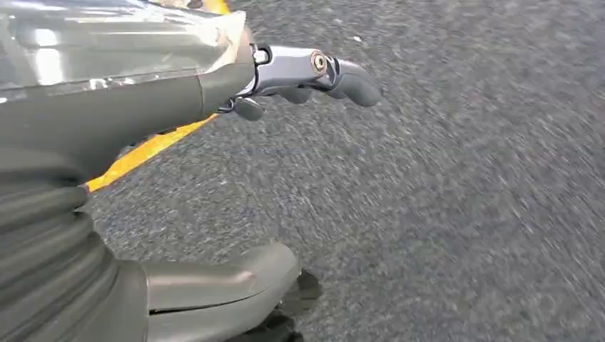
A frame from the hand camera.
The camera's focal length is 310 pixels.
For this image, determine the depth of the spot at pixel (474, 221).
I'd estimate 530 mm.

Give me the range from the camera to the spot at pixel (530, 263).
The depth is 514 mm.

From the camera, how far is the spot at pixel (349, 327)?
The depth is 523 mm.

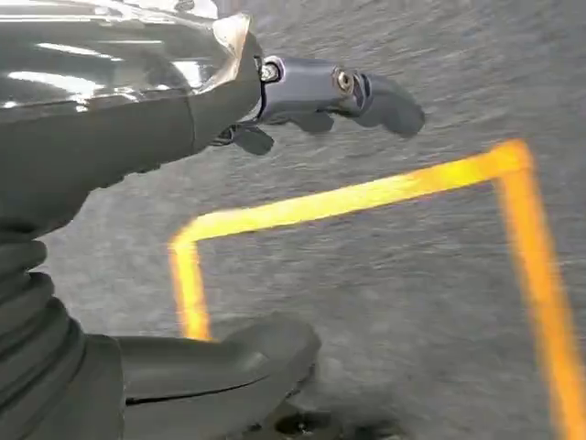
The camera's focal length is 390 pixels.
For this image, determine the depth of the spot at pixel (413, 323).
I'd estimate 509 mm.

Give me the range from the camera to the spot at pixel (547, 104).
The depth is 491 mm.

From the camera, how far is the spot at pixel (575, 260)?
The depth is 469 mm.

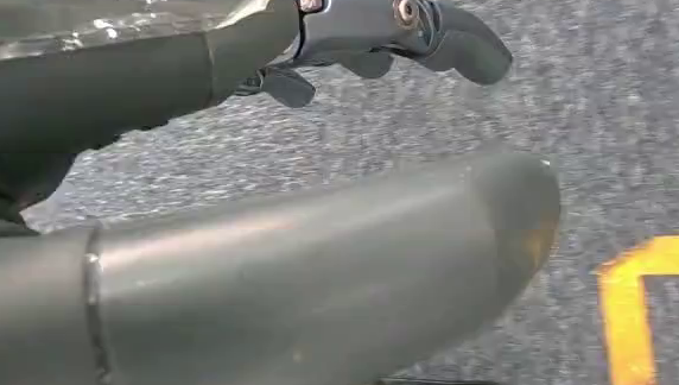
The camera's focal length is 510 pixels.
For this image, determine the depth of the spot at pixel (252, 152).
I'd estimate 608 mm.

Give me the range from the camera to the spot at pixel (170, 145).
The depth is 649 mm.

From the camera, how far is the spot at pixel (602, 327)?
The depth is 455 mm.

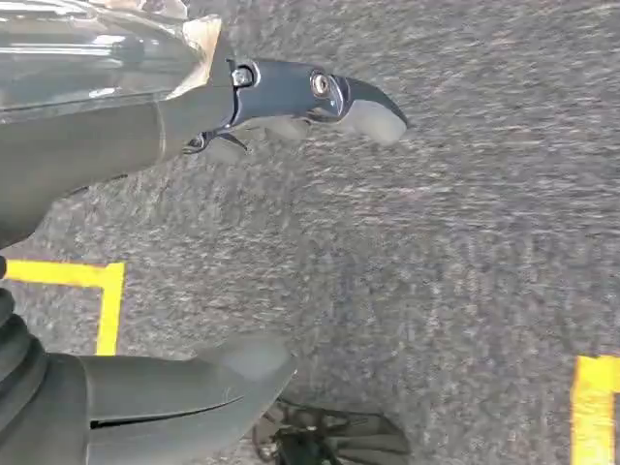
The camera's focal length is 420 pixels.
For this image, determine the depth of the spot at pixel (121, 218).
I'd estimate 631 mm.

Give me the range from the camera to the spot at pixel (432, 295).
The depth is 496 mm.

From the camera, how far is the spot at pixel (418, 445)?
The depth is 476 mm.

